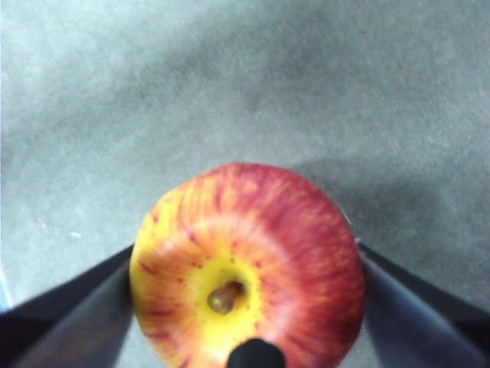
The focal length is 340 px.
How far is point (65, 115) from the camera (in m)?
0.169
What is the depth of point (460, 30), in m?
0.146
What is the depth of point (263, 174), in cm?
9.9
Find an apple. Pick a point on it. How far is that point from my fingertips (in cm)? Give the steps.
Where the fingertips would meet: at (250, 249), depth: about 13.4 cm
Apple: at (243, 256), depth: about 9.1 cm
Ahead = object depth - fingertip depth = 9.1 - 13.4 = -4.3 cm
Right of the fingertips: about -0.2 cm
Down from the fingertips: about -0.7 cm
Straight-line distance = sqrt(ahead^2 + right^2 + down^2) = sqrt((-4.3)^2 + (-0.2)^2 + (-0.7)^2) = 4.4 cm
